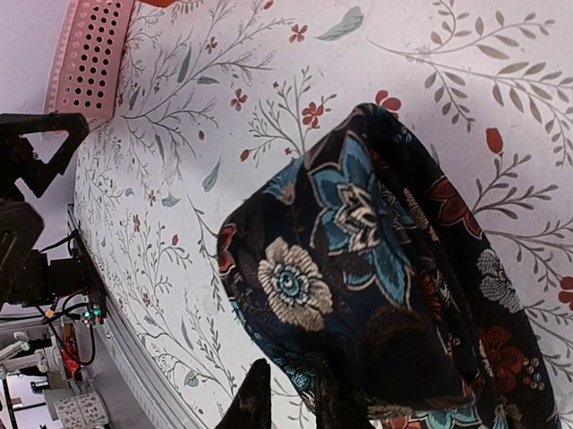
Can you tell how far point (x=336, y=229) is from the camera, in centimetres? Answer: About 7.0 centimetres
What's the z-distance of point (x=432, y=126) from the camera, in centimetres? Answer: About 10.5 centimetres
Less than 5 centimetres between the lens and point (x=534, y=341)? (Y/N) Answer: N
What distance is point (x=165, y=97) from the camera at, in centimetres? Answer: About 23.9 centimetres
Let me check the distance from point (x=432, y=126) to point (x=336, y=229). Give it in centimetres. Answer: About 6.8 centimetres
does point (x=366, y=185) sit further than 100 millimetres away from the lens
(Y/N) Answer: N
